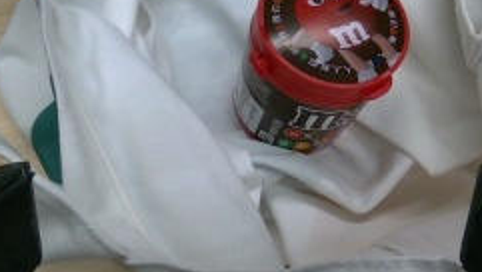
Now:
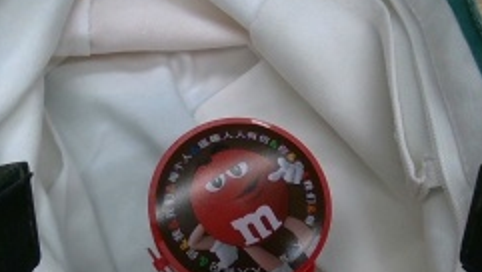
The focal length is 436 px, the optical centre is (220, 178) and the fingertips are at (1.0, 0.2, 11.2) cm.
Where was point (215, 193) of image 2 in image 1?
[315, 7]
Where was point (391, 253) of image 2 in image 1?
[440, 125]
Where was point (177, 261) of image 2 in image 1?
[281, 55]
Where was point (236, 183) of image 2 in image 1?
[333, 2]
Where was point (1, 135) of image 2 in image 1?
out of view
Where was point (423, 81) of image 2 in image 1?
out of view
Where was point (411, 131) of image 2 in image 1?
out of view
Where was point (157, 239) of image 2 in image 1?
[263, 38]
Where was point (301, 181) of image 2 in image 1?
[385, 9]
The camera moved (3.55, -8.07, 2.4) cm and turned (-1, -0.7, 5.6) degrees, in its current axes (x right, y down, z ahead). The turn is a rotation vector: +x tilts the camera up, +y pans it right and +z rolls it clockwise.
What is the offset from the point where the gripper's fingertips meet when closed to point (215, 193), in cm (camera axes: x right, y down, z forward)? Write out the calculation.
Same point in image 1: (315, 7)
Lens distortion: small
Without the rotation = (315, 7) rotated by (1, 0.7, -5.6) degrees = (304, -11)
Shift in y = -11 - 193 = -204 px
Pixels from centre = -11 - 178 = -189 px
Depth = (focal length * move down - pixels from centre * move ahead) / shift = (436 * (-8.07) - (-189) * 2.4) / (-204) = (-3518.52 - (-453.6)) / (-204) = -3064.92 / (-204) = 15.0 cm
Right of the camera = (x - centre x) * depth / focal length = (215 - 220) * 15.0 / 436 = -0.2 cm
Down from the camera = (y - centre y) * depth / focal length = (193 - 178) * 15.0 / 436 = 0.5 cm
From the fingertips = (right, down, depth) - fingertips = (-0.2, 0.5, 15.0) - (1.0, 0.2, 11.2) = (-1.2, 0.3, 3.8) cm
Would the fingertips close on that exact spot? no
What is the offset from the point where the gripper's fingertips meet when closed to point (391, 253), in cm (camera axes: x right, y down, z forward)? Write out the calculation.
Same point in image 1: (440, 125)
Lens distortion: small
Without the rotation = (440, 125) rotated by (1, 0.7, -5.6) degrees = (441, 95)
Shift in y = 95 - 253 = -158 px
Pixels from centre = 95 - 178 = -83 px
Depth = (focal length * move down - pixels from centre * move ahead) / shift = (436 * (-8.07) - (-83) * 2.4) / (-158) = (-3518.52 - (-199.2)) / (-158) = -3319.32 / (-158) = 21.0 cm
Right of the camera = (x - centre x) * depth / focal length = (391 - 220) * 21.0 / 436 = 8.2 cm
Down from the camera = (y - centre y) * depth / focal length = (253 - 178) * 21.0 / 436 = 3.6 cm
From the fingertips = (right, down, depth) - fingertips = (8.2, 3.6, 21.0) - (1.0, 0.2, 11.2) = (7.2, 3.4, 9.8) cm
Would the fingertips close on that exact spot? no
